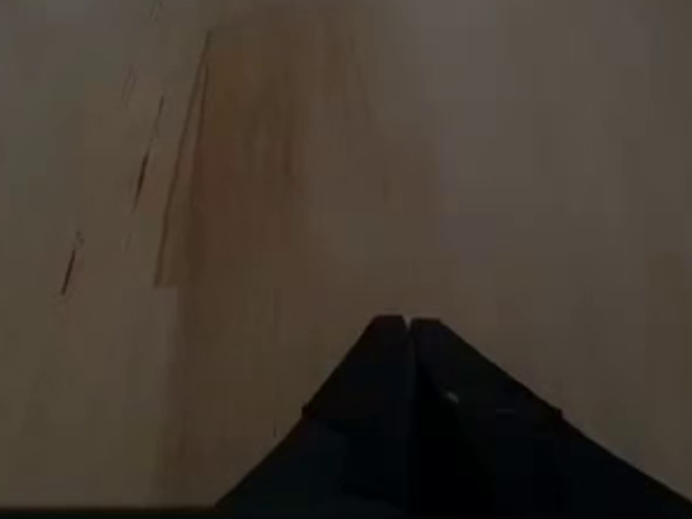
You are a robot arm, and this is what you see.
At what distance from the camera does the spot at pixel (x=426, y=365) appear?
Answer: 9.0 centimetres.
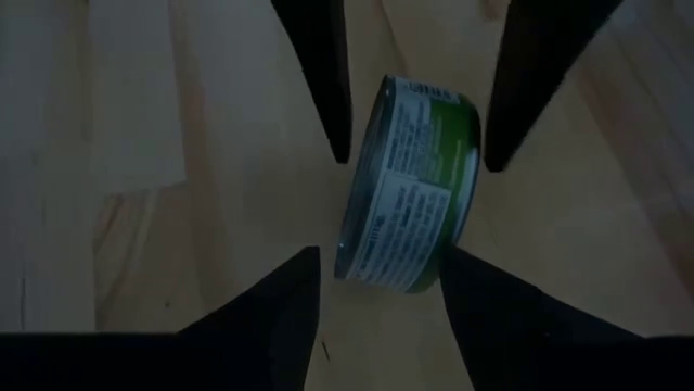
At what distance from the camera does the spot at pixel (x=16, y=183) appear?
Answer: 17.5 centimetres.
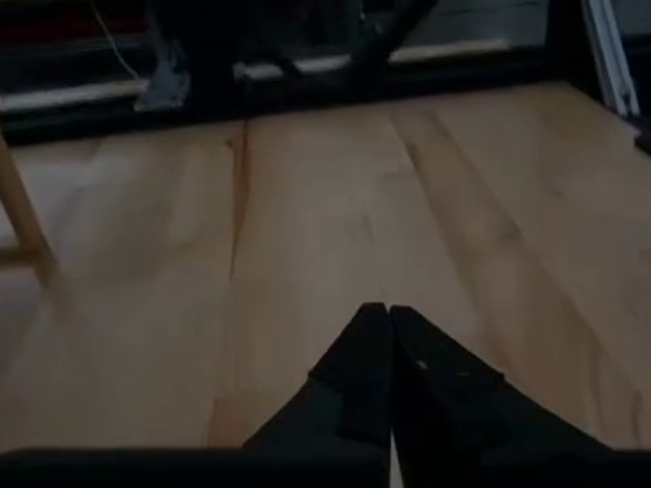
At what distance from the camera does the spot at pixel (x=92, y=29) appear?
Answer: 306.0 centimetres.
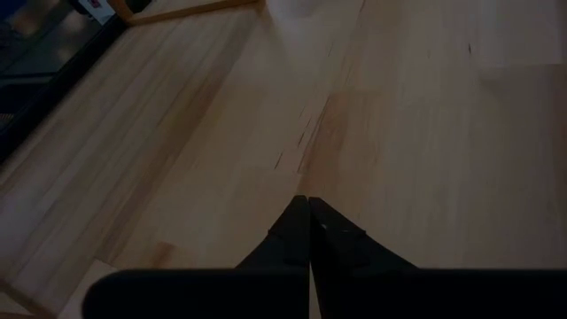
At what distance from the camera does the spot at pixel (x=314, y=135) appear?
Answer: 19.9 centimetres.
